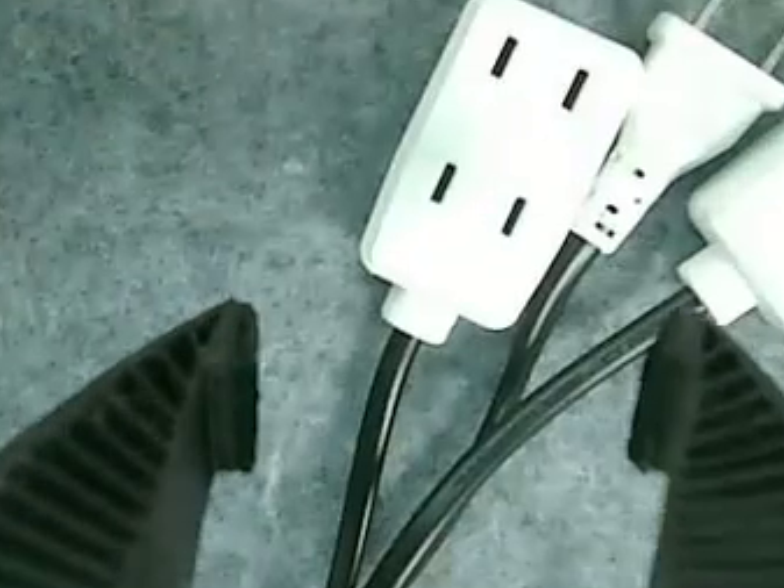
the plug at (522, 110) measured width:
2.9 cm
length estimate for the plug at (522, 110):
5.5 cm
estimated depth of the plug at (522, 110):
15.9 cm
